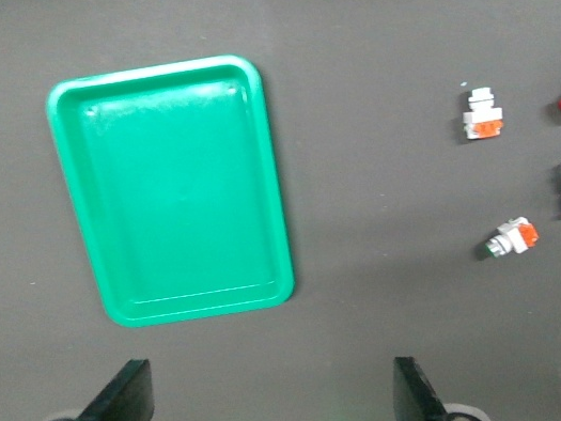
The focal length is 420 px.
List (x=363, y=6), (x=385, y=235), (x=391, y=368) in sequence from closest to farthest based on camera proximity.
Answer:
(x=363, y=6), (x=385, y=235), (x=391, y=368)

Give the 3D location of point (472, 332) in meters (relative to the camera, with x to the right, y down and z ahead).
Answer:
(0.294, 0.187, 0.608)

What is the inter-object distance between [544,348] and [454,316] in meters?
0.159

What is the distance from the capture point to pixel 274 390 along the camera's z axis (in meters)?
0.634

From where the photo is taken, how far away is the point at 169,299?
597 millimetres

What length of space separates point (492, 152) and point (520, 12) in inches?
6.90

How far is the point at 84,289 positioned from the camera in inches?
23.69

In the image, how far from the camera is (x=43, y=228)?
1.914ft

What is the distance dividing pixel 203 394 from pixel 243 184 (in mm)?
338

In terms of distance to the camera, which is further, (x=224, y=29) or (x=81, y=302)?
(x=81, y=302)

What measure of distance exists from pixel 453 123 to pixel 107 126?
0.455 metres

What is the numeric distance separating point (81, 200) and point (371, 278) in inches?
15.99

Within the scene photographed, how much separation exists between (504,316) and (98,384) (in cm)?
62.9

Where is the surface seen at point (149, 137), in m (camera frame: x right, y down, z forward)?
(-0.171, -0.095, 0.553)

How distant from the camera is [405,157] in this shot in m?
0.555

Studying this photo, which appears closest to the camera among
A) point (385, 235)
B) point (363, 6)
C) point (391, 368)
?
point (363, 6)

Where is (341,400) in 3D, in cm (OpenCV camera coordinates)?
(9.6, 30.0, 63.6)

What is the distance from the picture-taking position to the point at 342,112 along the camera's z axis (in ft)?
1.786

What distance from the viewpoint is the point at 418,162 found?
0.556 m

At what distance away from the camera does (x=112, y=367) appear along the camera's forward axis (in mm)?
628

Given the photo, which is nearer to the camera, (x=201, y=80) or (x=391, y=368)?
(x=201, y=80)

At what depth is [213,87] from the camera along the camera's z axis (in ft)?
1.767
